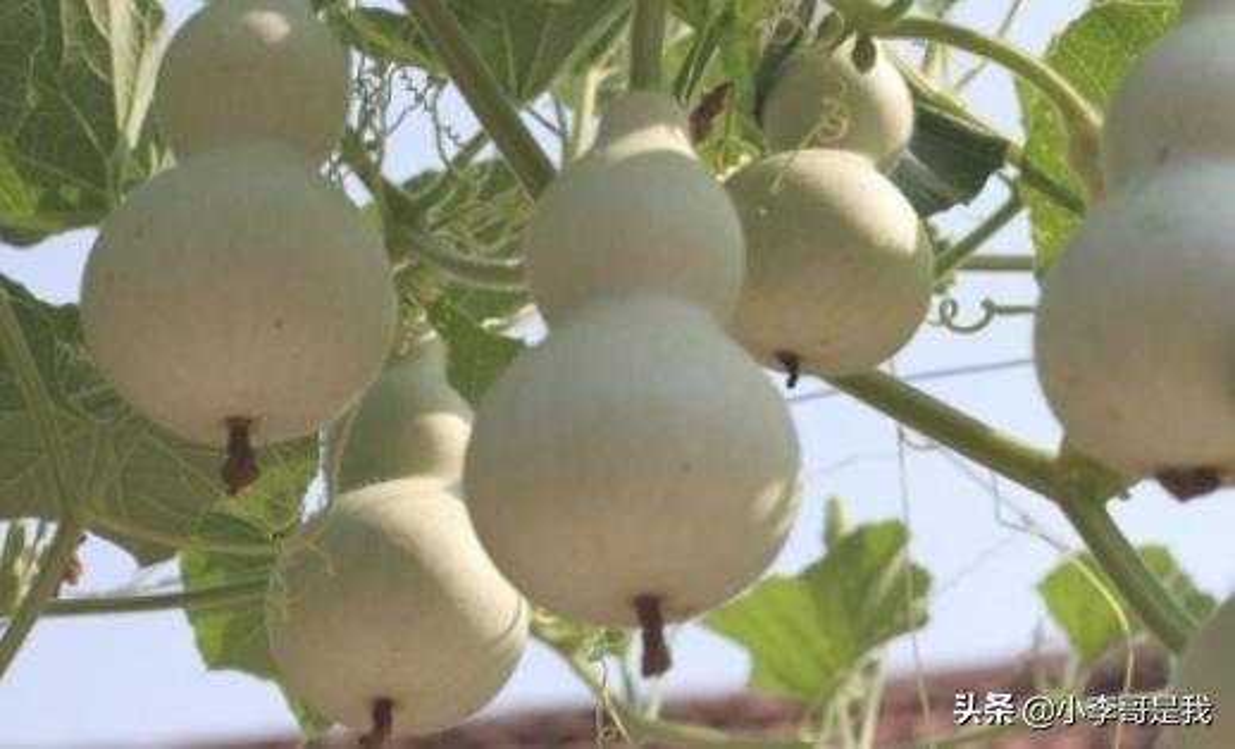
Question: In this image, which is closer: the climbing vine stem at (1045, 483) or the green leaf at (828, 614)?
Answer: The climbing vine stem is in front.

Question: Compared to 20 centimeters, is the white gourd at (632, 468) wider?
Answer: No.

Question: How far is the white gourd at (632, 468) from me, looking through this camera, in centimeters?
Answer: Depth: 122.7 centimeters.

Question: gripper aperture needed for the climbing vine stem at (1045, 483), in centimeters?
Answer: Approximately 1.4 centimeters.

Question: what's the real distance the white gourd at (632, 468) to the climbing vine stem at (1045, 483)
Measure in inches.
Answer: Estimated: 14.8 inches.

